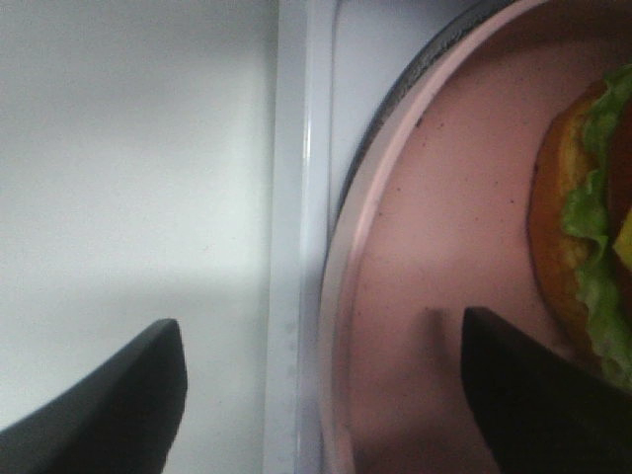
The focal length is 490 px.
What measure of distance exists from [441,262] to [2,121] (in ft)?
0.457

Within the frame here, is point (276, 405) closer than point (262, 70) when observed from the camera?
Yes

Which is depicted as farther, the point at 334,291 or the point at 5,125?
the point at 5,125

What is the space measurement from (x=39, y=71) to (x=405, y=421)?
15.3 cm

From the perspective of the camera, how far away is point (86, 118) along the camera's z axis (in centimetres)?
16.1

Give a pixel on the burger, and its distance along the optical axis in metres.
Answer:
[583,226], 0.127 metres

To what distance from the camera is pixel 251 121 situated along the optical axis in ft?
0.597

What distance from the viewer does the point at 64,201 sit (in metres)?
0.159

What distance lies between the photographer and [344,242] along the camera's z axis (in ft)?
0.363

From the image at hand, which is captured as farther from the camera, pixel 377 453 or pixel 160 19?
pixel 160 19

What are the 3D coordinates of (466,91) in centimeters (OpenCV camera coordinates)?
(4.5, -3.8, 14.7)

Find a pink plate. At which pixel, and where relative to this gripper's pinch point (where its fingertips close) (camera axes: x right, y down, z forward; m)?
(444,247), offset (0.038, -0.023, 0.026)

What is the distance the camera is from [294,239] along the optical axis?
144 millimetres

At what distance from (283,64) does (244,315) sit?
0.291 ft

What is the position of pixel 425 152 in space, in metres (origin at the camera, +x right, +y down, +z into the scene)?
(0.031, -0.019, 0.142)

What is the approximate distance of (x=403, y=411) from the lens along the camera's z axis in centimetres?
14.0

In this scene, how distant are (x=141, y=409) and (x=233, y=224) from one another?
0.085 m

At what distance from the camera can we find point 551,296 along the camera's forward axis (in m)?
0.148

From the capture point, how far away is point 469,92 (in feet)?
0.484
